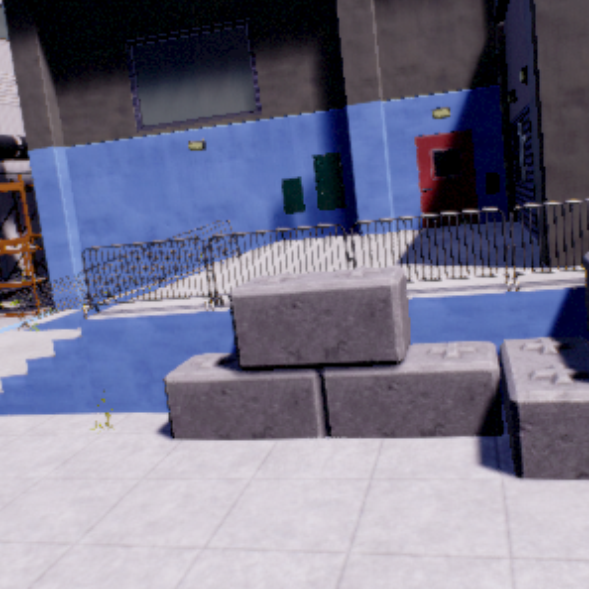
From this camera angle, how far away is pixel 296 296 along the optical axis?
7.23 metres

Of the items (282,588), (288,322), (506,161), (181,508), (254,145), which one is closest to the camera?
(282,588)

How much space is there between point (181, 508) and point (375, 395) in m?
2.42

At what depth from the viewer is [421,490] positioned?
19.7 ft

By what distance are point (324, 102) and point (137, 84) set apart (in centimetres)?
578

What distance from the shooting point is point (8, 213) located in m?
26.7

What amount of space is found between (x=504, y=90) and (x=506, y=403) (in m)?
11.5

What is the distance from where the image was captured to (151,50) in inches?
734

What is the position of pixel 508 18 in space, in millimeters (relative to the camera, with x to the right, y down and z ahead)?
(4900, -6296, 14088)

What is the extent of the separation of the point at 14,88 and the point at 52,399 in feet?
79.4

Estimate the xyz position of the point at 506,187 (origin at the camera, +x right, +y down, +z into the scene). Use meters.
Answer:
(5.56, -2.81, 16.29)

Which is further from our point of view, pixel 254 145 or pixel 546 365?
pixel 254 145

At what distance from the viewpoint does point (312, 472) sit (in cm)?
664

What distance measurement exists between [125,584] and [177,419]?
9.49 feet

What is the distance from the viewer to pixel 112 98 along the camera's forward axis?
753 inches

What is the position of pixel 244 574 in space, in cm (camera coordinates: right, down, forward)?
(-38, 218, 506)

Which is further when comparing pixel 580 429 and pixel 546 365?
pixel 546 365

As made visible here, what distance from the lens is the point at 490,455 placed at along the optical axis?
6529 mm

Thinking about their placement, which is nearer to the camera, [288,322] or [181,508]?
[181,508]

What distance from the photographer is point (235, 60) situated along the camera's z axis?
1807cm

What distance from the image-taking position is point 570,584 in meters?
4.45

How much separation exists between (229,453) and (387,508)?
2.30 meters

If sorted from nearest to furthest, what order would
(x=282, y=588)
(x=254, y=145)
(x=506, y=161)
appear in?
(x=282, y=588) < (x=506, y=161) < (x=254, y=145)
